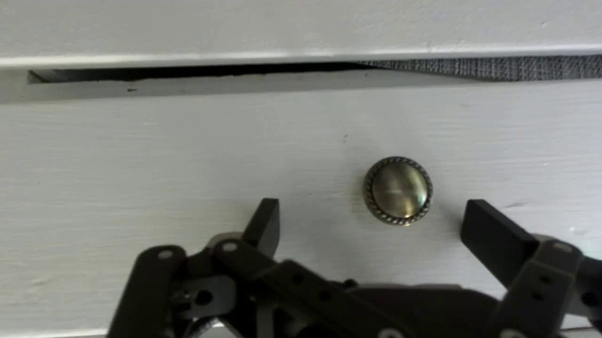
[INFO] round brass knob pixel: (398,191)
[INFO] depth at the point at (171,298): 3.5 inches
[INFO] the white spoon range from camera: not visible
